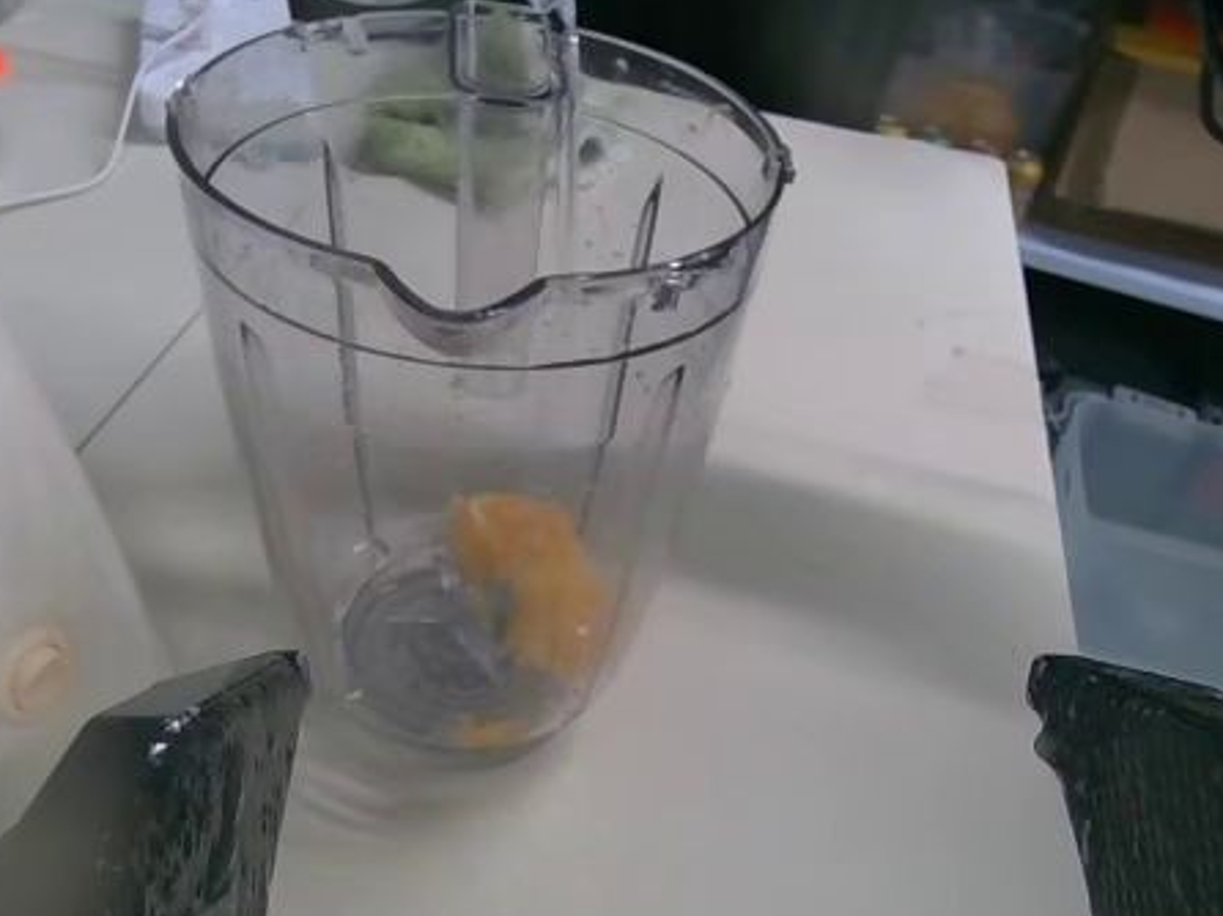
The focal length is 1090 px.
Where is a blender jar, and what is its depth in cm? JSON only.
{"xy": [478, 256], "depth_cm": 29.8}
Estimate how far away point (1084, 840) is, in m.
0.093
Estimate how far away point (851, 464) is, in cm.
44.6
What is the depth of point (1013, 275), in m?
0.592
